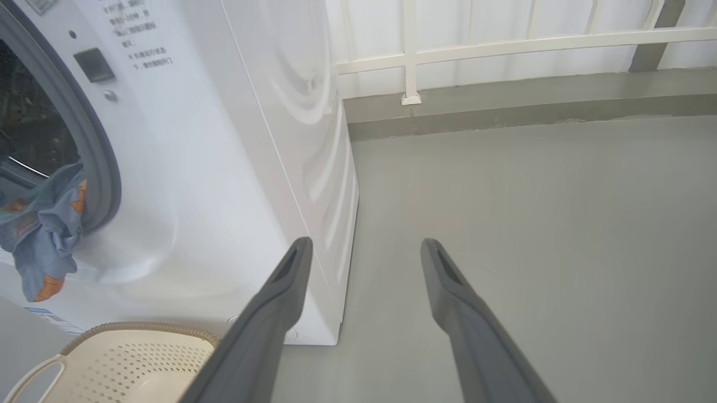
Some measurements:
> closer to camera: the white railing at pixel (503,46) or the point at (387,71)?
white railing at pixel (503,46)
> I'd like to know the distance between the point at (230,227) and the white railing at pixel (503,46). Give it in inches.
43.3
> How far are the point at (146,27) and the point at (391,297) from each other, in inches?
20.1
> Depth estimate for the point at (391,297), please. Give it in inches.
21.6
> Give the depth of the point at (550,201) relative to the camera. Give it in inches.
26.4
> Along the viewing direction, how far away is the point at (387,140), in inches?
41.3
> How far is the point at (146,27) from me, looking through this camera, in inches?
6.3
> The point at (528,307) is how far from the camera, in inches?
19.2
